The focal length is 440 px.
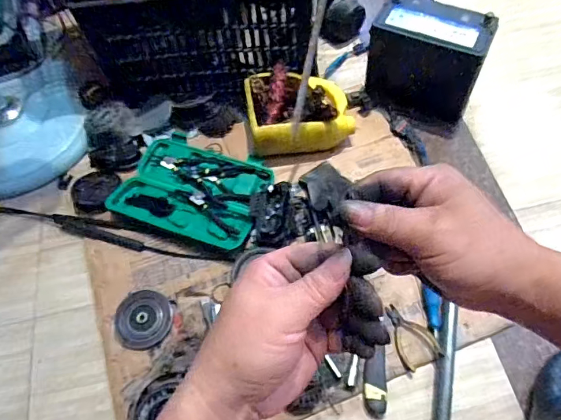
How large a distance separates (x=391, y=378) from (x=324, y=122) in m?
0.50

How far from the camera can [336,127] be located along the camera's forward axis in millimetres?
915

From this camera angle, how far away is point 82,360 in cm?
81.3

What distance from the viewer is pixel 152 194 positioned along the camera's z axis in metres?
0.93

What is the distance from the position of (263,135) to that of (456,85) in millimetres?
413

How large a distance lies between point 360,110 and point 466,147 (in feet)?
0.83

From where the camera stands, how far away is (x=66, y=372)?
0.81 meters

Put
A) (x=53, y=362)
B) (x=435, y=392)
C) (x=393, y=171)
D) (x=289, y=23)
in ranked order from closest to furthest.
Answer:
(x=393, y=171)
(x=435, y=392)
(x=53, y=362)
(x=289, y=23)

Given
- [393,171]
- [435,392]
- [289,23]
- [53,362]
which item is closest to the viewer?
[393,171]

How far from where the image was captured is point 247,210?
35.22 inches

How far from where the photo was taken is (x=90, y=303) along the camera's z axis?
0.86 meters

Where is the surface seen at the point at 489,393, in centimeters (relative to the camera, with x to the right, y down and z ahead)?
(34.4, 30.1, 71.3)

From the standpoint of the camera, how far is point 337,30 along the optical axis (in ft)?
3.70

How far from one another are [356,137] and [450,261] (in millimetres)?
761

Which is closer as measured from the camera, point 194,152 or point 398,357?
point 398,357

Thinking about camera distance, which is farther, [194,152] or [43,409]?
[194,152]

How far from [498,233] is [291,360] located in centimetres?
14.0

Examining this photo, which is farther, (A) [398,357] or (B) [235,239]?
(B) [235,239]

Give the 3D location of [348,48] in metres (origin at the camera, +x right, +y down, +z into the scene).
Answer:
(0.176, -0.421, 1.145)

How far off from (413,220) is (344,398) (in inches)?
21.99

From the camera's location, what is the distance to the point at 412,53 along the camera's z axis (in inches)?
36.54

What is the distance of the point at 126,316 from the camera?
81.8cm

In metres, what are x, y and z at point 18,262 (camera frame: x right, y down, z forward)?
(-0.525, 0.106, 0.919)
